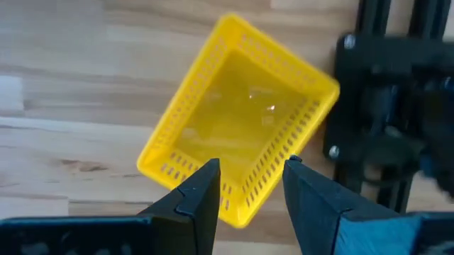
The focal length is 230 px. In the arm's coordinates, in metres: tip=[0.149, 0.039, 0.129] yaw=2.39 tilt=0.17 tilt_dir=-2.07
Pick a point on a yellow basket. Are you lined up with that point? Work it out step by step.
Yellow basket: pixel (254, 99)
Spot straight below the gripper: (247, 119)
Error right in the image ≈ 0.007 m
Error up in the image ≈ 0.022 m
Image right, in the arm's axes = (cos(yaw), sin(yaw)) = (cos(2.39), sin(2.39)) = (-0.731, 0.683)
Image up, in the arm's axes = (-sin(yaw), cos(yaw)) = (-0.683, -0.731)
Move = error right · image right + error up · image up = 0.007 · (-0.731, 0.683) + 0.022 · (-0.683, -0.731) = (-0.020, -0.011) m
Goal = tip + move = (0.149, 0.039) + (-0.020, -0.011) = (0.129, 0.028) m
Distance to move = √((-0.020)² + (-0.011)²) = 0.023 m
Lined up (within 0.02 m)? 0.023 ≥ 0.02, so no
